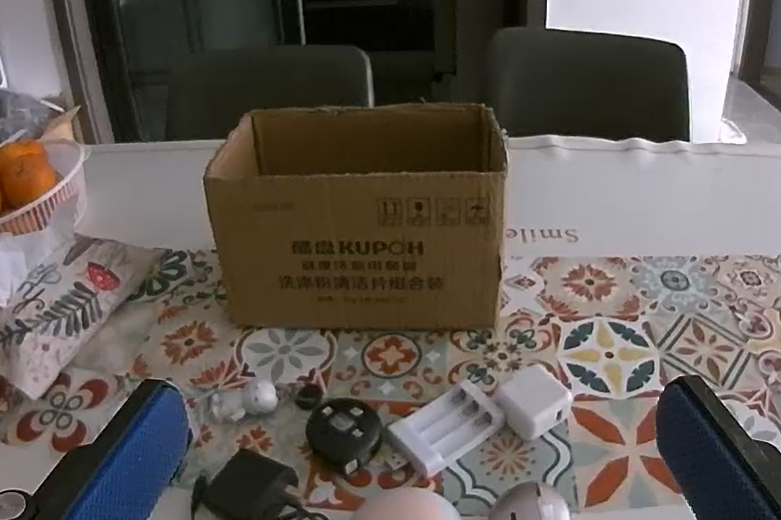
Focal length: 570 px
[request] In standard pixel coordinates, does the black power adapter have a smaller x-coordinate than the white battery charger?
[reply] Yes.
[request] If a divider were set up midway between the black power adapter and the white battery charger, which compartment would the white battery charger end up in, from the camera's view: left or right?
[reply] Right.
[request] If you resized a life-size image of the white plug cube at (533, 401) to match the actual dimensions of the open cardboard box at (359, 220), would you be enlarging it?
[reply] Yes.
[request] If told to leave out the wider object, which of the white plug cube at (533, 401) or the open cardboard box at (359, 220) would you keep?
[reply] The white plug cube.
